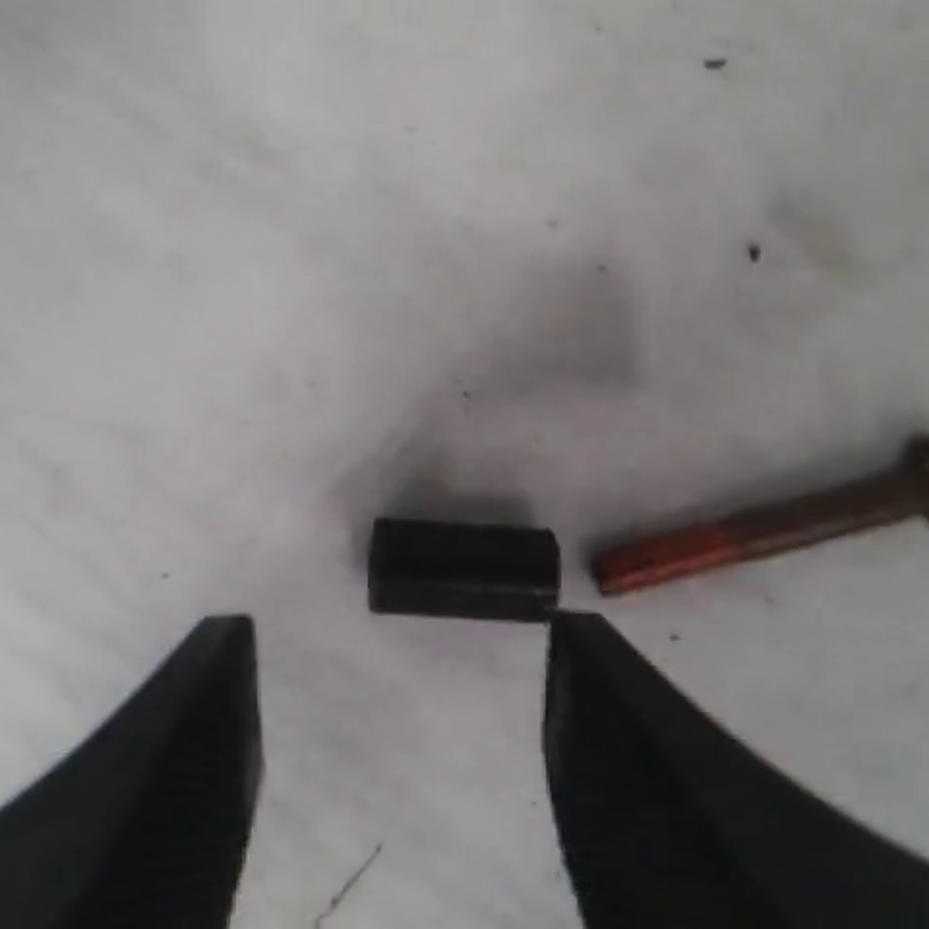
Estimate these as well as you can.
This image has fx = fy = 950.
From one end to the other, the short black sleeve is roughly 3.5cm.
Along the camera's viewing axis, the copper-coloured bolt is 18.6cm out.
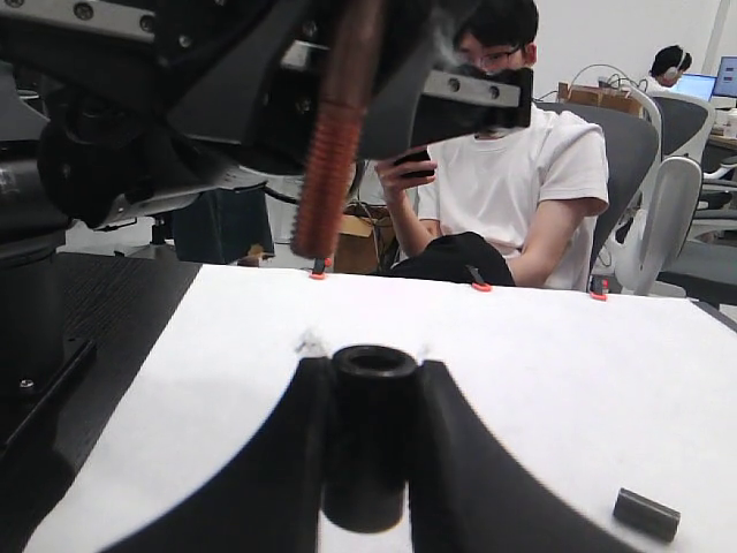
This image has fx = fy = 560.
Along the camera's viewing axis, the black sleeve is 32.3cm out.
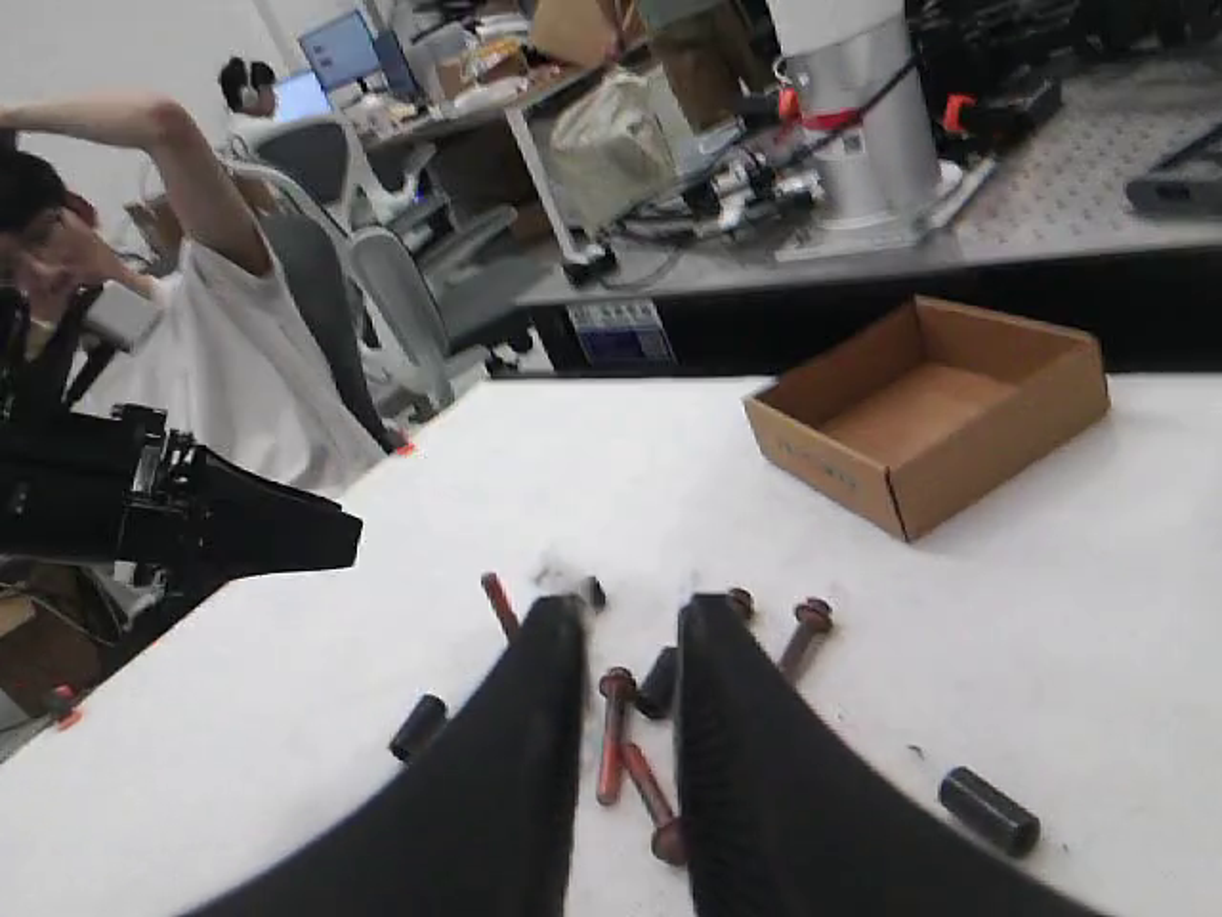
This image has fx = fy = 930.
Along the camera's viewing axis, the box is 61.2cm out.
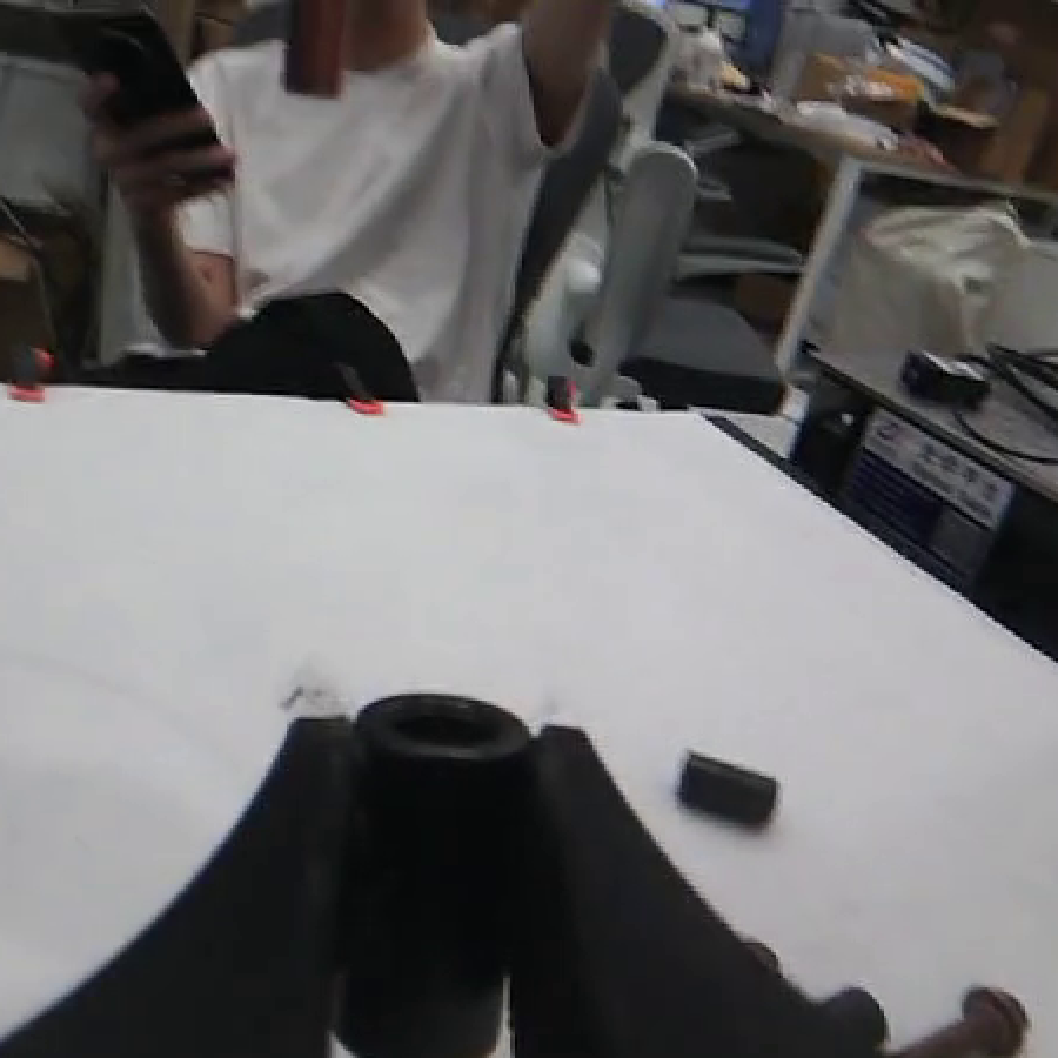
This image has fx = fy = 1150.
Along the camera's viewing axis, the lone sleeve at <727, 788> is 41.7cm out.
